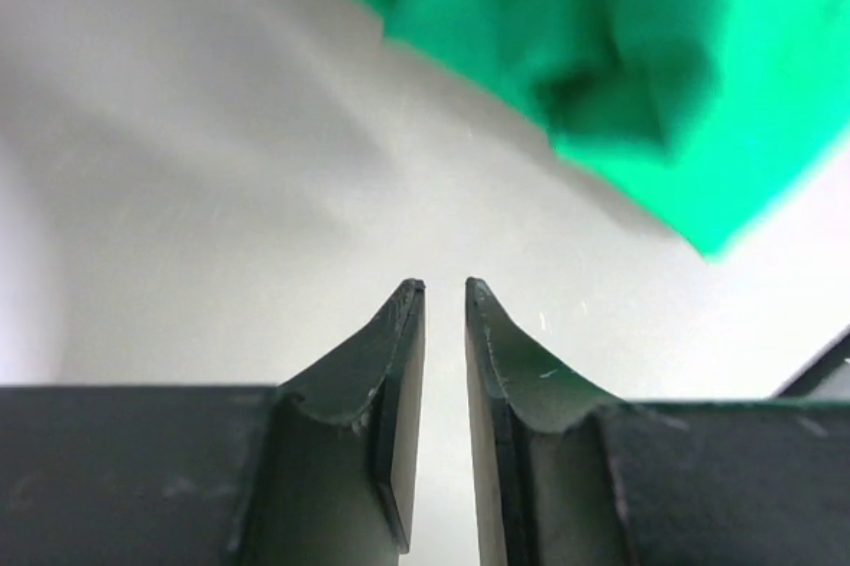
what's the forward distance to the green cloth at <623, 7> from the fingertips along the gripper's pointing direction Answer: 1.7 in
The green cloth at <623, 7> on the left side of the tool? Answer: no
